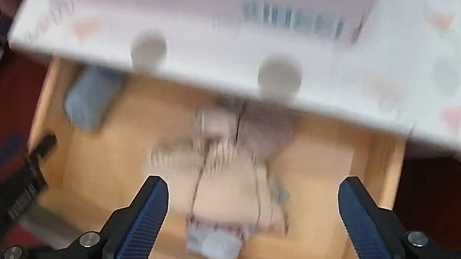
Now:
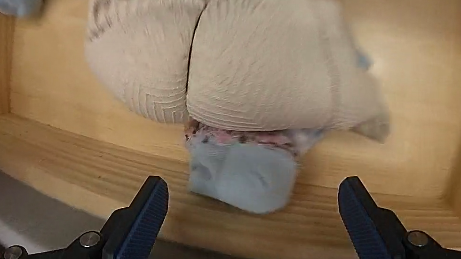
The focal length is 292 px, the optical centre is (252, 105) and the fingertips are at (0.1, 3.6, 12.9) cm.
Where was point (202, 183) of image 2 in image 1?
[193, 246]
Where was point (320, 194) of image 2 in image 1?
out of view
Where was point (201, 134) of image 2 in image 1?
[196, 222]
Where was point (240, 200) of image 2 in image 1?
[211, 256]
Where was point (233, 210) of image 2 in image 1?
out of view
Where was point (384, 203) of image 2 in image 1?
out of view
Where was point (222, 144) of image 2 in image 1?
[205, 228]
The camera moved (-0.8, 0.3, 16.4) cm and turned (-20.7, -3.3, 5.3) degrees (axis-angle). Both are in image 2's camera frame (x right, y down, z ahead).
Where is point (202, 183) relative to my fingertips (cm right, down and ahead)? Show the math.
In image 1: (193, 246)
Lens distortion: too large to triangulate
Depth ≈ 14.5 cm
Right of the camera = (x − centre x) × depth / focal length = (202 − 252) × 14.5 / 292 = -2.5 cm
Down from the camera = (y − centre y) × depth / focal length = (183 − 105) × 14.5 / 292 = 3.9 cm
From the fingertips = (right, down, depth) − fingertips = (-2.5, 3.9, 14.5) − (0.1, 3.6, 12.9) = (-2.6, 0.3, 1.6) cm
Would the fingertips close on that exact spot? maybe
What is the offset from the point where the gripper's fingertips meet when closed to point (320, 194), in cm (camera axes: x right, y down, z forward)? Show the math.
In image 1: out of view, so can't triangulate
Depth ≈ 18.1 cm
Right of the camera ≈ 4.5 cm
Down from the camera ≈ 5.8 cm
From the fingertips = (right, down, depth) − fingertips = (4.5, 5.8, 18.1) − (0.1, 3.6, 12.9) = (4.4, 2.2, 5.2) cm
Would the fingertips close on that exact spot? no
